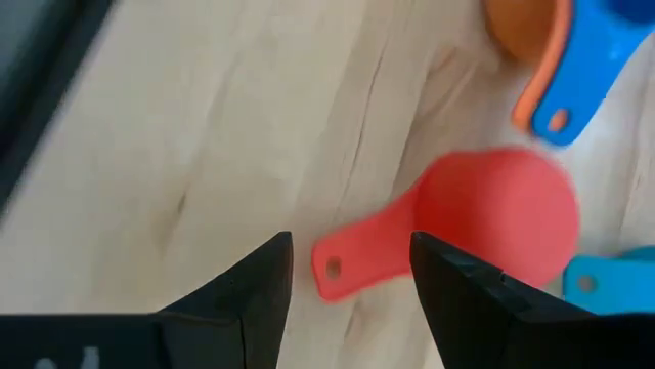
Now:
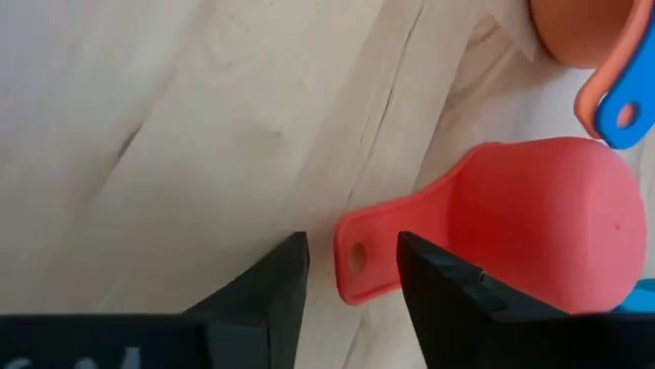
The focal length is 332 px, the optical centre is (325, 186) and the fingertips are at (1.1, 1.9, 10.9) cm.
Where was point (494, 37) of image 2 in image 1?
[455, 59]
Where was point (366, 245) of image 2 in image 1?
[341, 258]
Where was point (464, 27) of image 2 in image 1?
[422, 61]
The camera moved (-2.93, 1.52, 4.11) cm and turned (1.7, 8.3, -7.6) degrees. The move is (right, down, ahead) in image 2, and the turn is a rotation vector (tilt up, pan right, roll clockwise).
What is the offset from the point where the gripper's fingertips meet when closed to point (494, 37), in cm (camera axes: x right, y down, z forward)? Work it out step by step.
Same point in image 1: (455, 59)
Lens distortion: small
Without the rotation = (455, 59) rotated by (-1.7, -8.3, 7.6) degrees = (415, 90)
Parallax in x = 415 − 494 = -79 px
Pixels from centre = 415 − 325 = 90 px
Depth = (focal length × move right − pixels from centre × move ahead) / parallax = (332 × (-2.93) − 90 × 4.11) / (-79) = (-972.76 − 369.9) / (-79) = -1342.66 / (-79) = 17.0 cm
Right of the camera ≈ 8.8 cm
Down from the camera ≈ -7.7 cm
Offset = (right, down, depth) − fingertips = (8.8, -7.7, 17.0) − (1.1, 1.9, 10.9) = (7.7, -9.6, 6.1) cm
Between the fingers? no
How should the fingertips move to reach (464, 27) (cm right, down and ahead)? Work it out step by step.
Same point in image 1: (422, 61)
Lens distortion: small
Without the rotation = (422, 61) rotated by (-1.7, -8.3, 7.6) degrees = (385, 86)
Parallax in x = 385 − 464 = -79 px
Pixels from centre = 385 − 325 = 60 px
Depth = (focal length × move right − pixels from centre × move ahead) / parallax = (332 × (-2.93) − 60 × 4.11) / (-79) = (-972.76 − 246.6) / (-79) = -1219.36 / (-79) = 15.4 cm
Right of the camera = (x − centre x) × depth / focal length = (464 − 325) × 15.4 / 332 = 6.4 cm
Down from the camera = (y − centre y) × depth / focal length = (27 − 186) × 15.4 / 332 = -7.4 cm
Offset = (right, down, depth) − fingertips = (6.4, -7.4, 15.4) − (1.1, 1.9, 10.9) = (5.3, -9.3, 4.5) cm
Between the fingers? no
